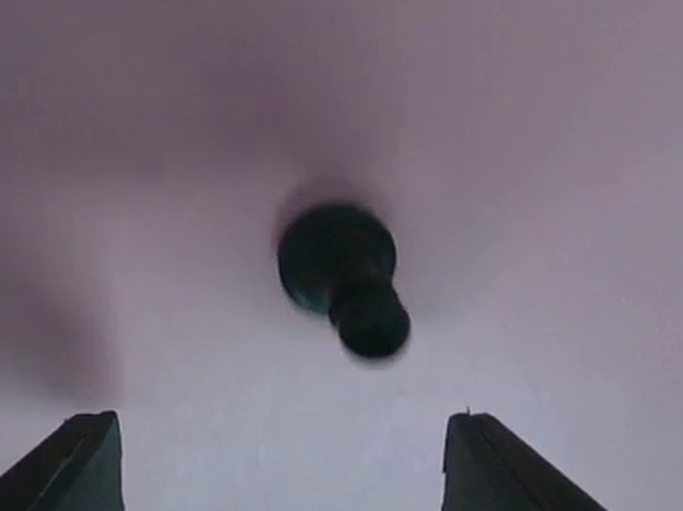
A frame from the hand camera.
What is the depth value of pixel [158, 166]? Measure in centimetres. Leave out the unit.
9.2
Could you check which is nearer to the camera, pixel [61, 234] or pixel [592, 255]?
pixel [61, 234]
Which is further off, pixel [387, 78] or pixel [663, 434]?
pixel [663, 434]
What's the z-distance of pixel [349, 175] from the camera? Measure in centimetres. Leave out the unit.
9.9
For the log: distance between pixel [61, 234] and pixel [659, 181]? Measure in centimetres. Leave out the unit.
8.5
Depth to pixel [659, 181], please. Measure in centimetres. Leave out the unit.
11.3
